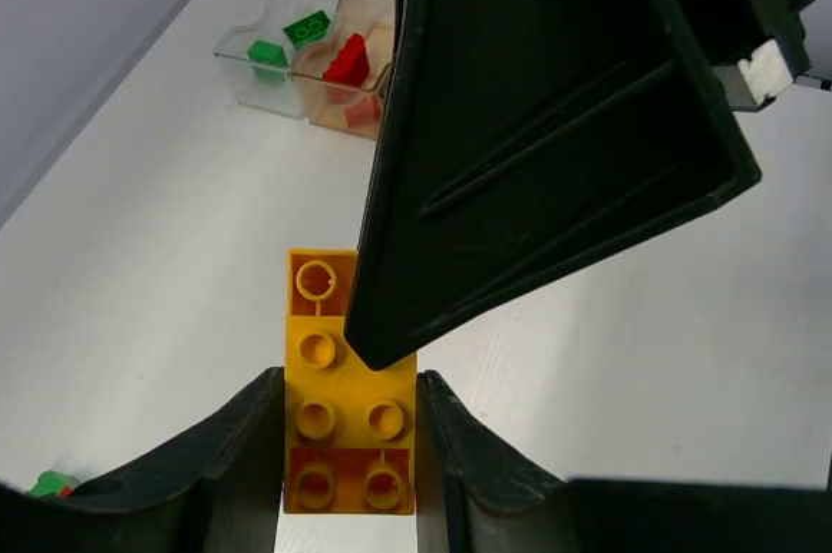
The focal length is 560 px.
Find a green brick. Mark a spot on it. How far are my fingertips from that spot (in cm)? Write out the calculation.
Where the fingertips would meet: pixel (345, 383), depth ≈ 14.9 cm
Green brick: pixel (307, 30), depth ≈ 55.1 cm
Ahead = object depth - fingertip depth = 55.1 - 14.9 = 40.2 cm
Right of the fingertips ≈ -5.3 cm
Down from the fingertips ≈ -30.3 cm
Straight-line distance = sqrt(ahead^2 + right^2 + down^2) = sqrt(40.2^2 + (-5.3)^2 + (-30.3)^2) = 50.6 cm
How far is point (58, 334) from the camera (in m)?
0.471
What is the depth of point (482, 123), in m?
0.101
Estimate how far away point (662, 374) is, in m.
0.406
